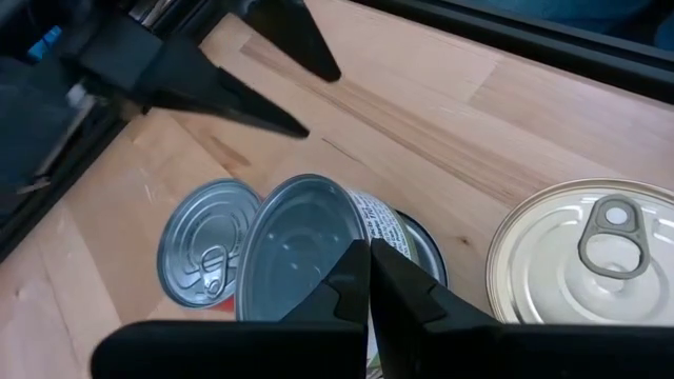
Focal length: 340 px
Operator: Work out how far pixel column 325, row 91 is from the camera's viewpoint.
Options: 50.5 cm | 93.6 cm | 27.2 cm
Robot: 27.2 cm
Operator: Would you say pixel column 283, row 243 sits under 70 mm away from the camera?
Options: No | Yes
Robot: No
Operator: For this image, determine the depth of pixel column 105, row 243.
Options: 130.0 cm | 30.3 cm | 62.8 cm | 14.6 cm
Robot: 30.3 cm
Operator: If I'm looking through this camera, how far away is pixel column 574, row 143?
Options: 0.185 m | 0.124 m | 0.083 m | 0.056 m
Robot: 0.185 m
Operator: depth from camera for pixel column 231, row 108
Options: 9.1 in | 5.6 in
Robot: 5.6 in
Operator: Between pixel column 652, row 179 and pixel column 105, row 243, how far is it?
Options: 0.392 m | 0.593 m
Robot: 0.392 m
